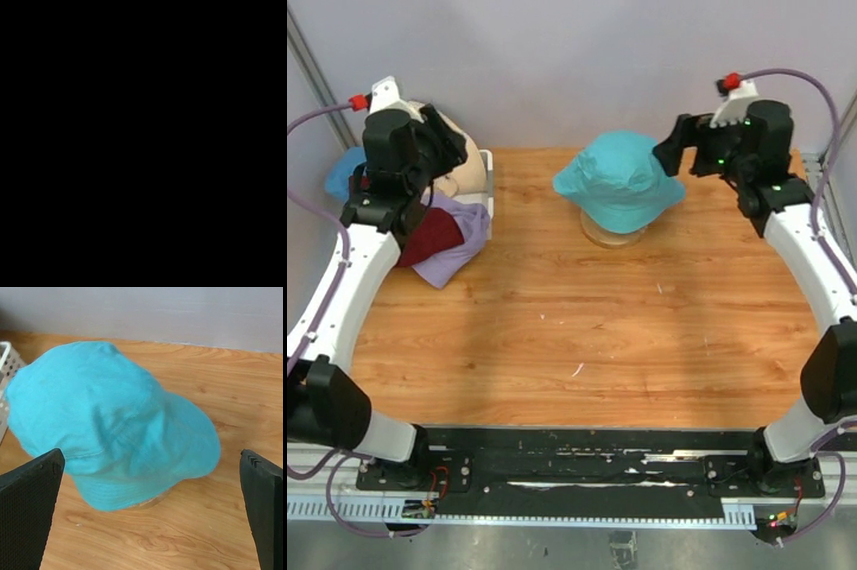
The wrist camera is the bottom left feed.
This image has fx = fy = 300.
What distance separates the teal hat at <152, 452> from the camera? Roughly is fine. Approximately 30 cm.
Planning a pinch grasp on the teal hat at <152, 452>: how wide is it? Roughly is fine. Approximately 12 cm.
Sanity check: how long is the teal hat at <152, 452> really? Roughly is fine. Approximately 20 cm.
